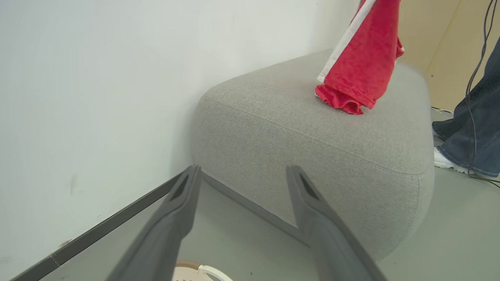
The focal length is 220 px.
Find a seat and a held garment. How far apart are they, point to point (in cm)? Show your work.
Seat: pixel (318, 134), depth ≈ 41.5 cm
Held garment: pixel (358, 63), depth ≈ 41.6 cm
Difference across the image ≈ 16.0 cm
Depth difference = 41.6 - 41.5 = 0.1 cm
Straight-line distance = √(difference across the image² + depth difference²) = √(16.0² + 0.1²) = 16.0 cm
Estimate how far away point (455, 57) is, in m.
1.413
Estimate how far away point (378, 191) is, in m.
0.366
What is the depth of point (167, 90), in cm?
52.3
